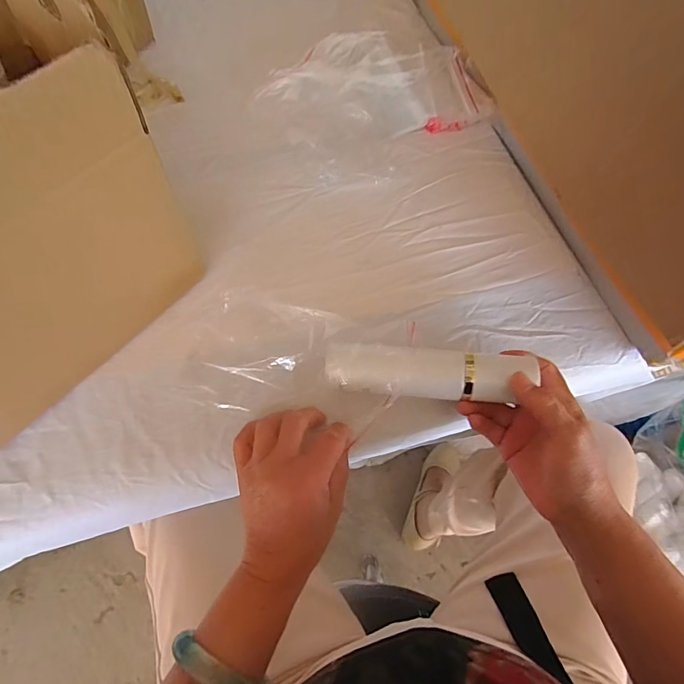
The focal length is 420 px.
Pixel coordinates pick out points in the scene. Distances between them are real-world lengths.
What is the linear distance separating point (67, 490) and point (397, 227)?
0.39 m

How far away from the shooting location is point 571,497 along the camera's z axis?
0.30m

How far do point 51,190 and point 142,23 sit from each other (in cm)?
44.4

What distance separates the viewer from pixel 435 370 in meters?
0.34

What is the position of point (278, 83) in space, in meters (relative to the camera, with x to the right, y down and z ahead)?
(-0.078, -0.318, 0.517)

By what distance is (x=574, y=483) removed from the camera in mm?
301

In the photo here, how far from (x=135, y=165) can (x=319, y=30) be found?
0.47 metres

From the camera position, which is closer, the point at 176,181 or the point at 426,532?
the point at 176,181

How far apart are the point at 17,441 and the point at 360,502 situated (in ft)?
2.33

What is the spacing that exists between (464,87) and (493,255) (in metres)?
0.24

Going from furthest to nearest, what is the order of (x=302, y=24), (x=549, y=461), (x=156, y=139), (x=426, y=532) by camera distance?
(x=426, y=532) > (x=302, y=24) > (x=156, y=139) > (x=549, y=461)

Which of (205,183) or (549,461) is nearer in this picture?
(549,461)

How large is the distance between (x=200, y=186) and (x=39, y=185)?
230 millimetres

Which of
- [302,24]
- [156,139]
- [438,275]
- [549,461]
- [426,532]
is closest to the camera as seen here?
[549,461]

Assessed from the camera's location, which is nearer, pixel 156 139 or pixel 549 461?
pixel 549 461

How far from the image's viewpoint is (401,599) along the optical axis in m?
0.49

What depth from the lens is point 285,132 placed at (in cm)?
49.8

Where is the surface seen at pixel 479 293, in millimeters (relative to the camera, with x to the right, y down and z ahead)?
(140, -49, 426)

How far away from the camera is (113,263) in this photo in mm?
319

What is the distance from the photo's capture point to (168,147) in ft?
1.56

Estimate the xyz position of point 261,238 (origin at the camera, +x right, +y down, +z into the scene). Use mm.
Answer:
(-84, -108, 440)

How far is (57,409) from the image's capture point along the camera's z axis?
354mm

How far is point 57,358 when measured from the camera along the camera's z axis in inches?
13.33
